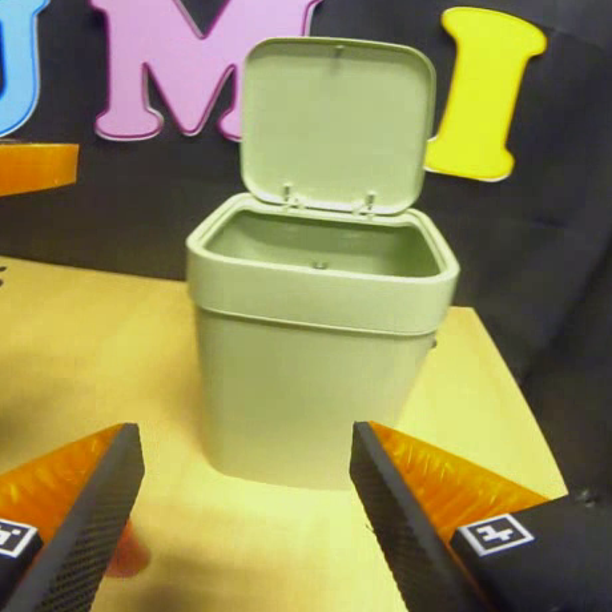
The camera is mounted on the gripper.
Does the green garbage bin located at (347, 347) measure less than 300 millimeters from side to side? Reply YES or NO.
YES
